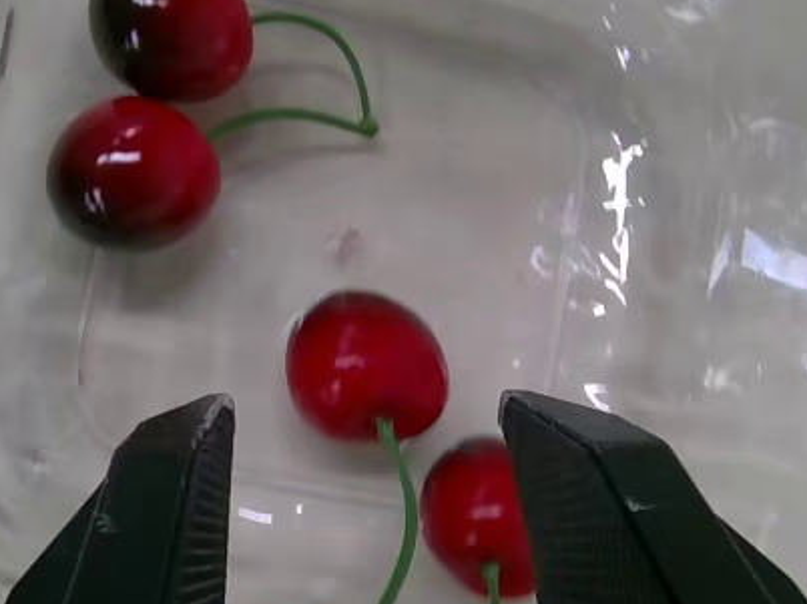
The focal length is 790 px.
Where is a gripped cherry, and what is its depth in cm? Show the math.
Pixel: (171, 31)
Endpoints: (91, 22), (249, 22)
Size in the image = 249 - 91 = 158 px
True size ≈ 3.0 cm
Distance from the camera = focal length · true size / size in the image = 790 · 3.0 / 158 = 15.0 cm
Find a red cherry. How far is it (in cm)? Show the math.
Pixel: (131, 163)
Endpoints: (49, 171), (219, 171)
Size in the image = 219 - 49 = 170 px
True size ≈ 3.1 cm
Distance from the camera = focal length · true size / size in the image = 790 · 3.1 / 170 = 14.4 cm
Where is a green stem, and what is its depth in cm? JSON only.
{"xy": [288, 113], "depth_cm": 16.4}
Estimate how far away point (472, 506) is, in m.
0.146
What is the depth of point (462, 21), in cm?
18.1
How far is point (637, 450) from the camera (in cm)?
7.5
